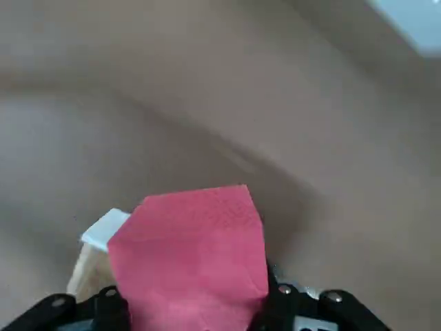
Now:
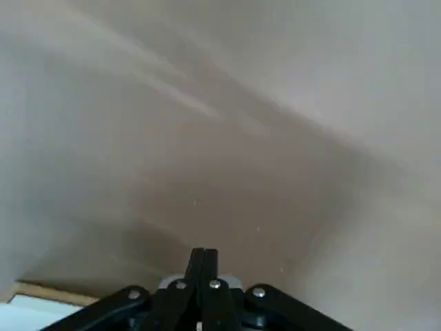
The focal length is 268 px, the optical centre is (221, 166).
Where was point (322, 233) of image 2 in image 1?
[285, 249]
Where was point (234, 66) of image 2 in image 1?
[253, 160]
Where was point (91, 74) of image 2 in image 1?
[190, 153]
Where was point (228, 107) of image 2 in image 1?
[247, 177]
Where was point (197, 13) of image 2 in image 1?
[241, 138]
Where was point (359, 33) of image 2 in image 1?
[306, 156]
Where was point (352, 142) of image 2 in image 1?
[302, 202]
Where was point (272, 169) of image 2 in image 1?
[263, 209]
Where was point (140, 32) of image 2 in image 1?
[216, 140]
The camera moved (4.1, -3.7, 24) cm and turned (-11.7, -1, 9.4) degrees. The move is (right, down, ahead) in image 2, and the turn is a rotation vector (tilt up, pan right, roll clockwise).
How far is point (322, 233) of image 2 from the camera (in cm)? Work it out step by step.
In image 1: (285, 249)
Lens distortion: small
Corrected for the turn = (285, 249) rotated by (11.7, 1, -9.4) degrees = (295, 181)
Parallax in y = 181 - 233 = -52 px
Pixels from centre = 181 - 166 = 15 px
Depth = (focal length * move down - pixels from centre * move ahead) / parallax = (268 * (-3.7) - 15 * 24) / (-52) = (-991.6 - 360) / (-52) = -1351.6 / (-52) = 26.0 cm
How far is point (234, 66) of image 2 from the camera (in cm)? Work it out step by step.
In image 1: (253, 160)
Lens distortion: small
Corrected for the turn = (253, 160) rotated by (11.7, 1, -9.4) degrees = (253, 99)
Parallax in y = 99 - 66 = 33 px
Pixels from centre = 99 - 166 = -67 px
Depth = (focal length * move down - pixels from centre * move ahead) / parallax = (268 * (-3.7) - (-67) * 24) / 33 = (-991.6 - (-1608)) / 33 = 616.4 / 33 = 18.7 cm
